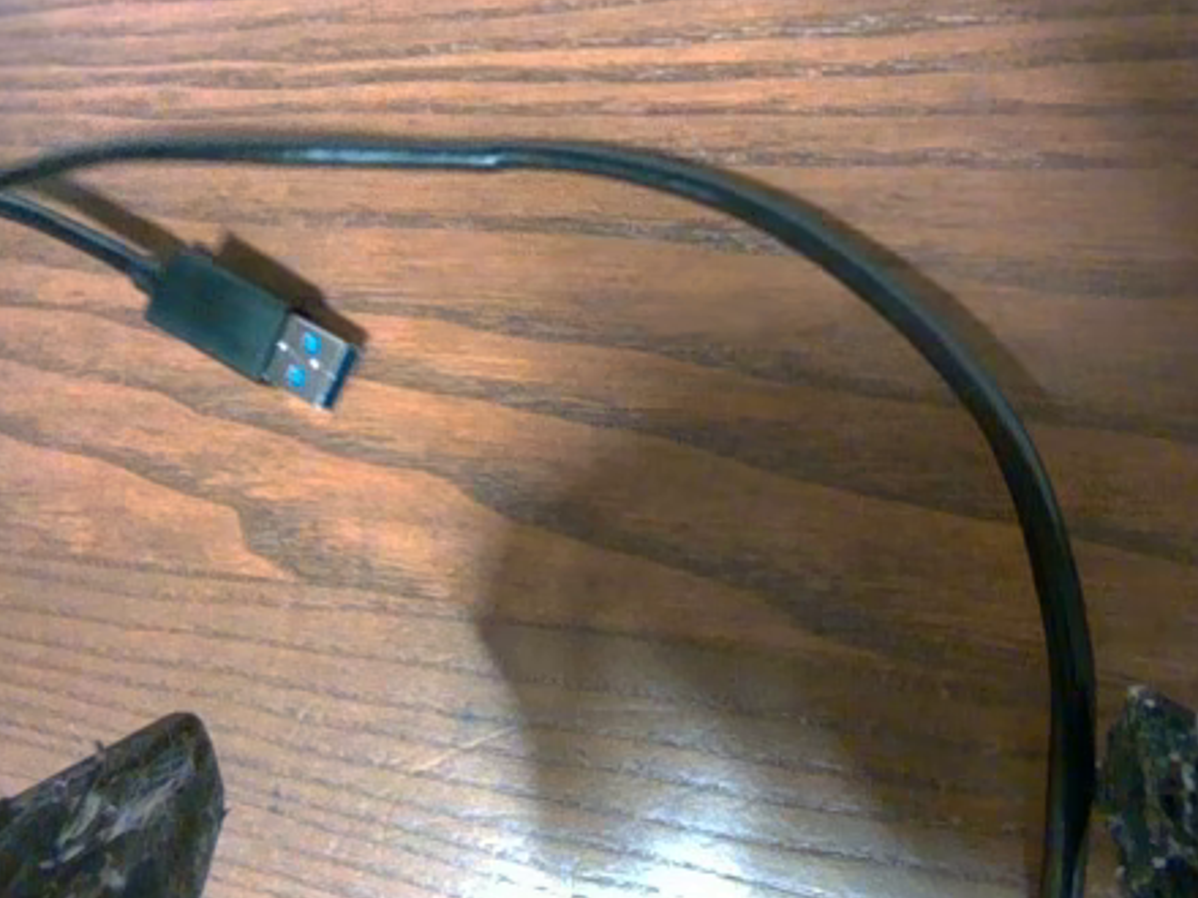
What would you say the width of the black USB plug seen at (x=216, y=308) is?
0.6 inches

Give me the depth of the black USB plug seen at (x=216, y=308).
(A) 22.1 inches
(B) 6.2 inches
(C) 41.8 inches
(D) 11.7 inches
B

